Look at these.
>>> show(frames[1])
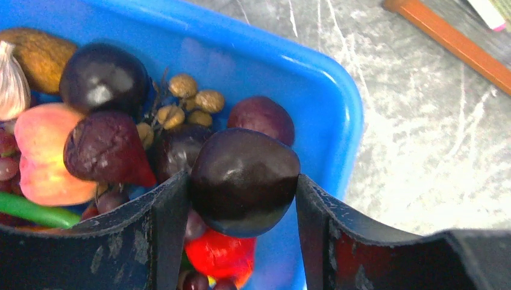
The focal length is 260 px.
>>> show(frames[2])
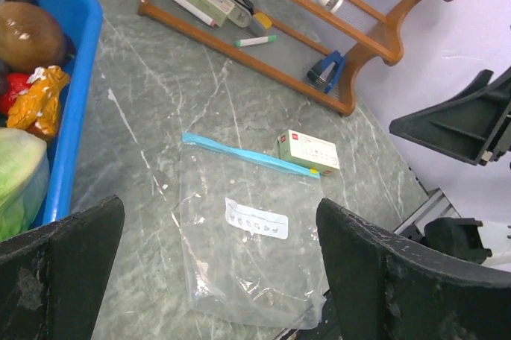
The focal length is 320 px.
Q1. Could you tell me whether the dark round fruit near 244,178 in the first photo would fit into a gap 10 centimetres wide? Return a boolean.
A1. True

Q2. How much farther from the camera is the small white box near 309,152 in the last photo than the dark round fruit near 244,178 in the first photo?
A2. 46.0 centimetres.

